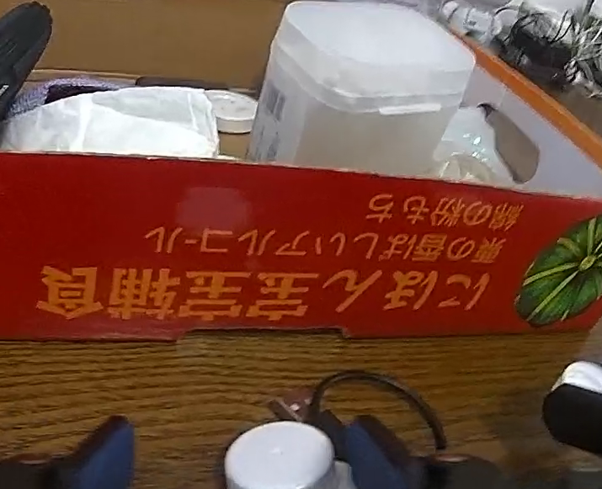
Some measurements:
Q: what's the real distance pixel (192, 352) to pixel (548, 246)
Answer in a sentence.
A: Pixel (548, 246) lies at a distance from pixel (192, 352) of about 0.133 metres.
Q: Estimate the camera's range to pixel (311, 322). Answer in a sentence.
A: Along the camera's viewing axis, pixel (311, 322) is 0.210 metres out.
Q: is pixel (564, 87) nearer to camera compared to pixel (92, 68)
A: No.
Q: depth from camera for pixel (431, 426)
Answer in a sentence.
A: The camera depth at pixel (431, 426) is 0.199 metres.
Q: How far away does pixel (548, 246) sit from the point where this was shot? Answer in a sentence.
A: Pixel (548, 246) has a depth from the camera of 0.220 metres.
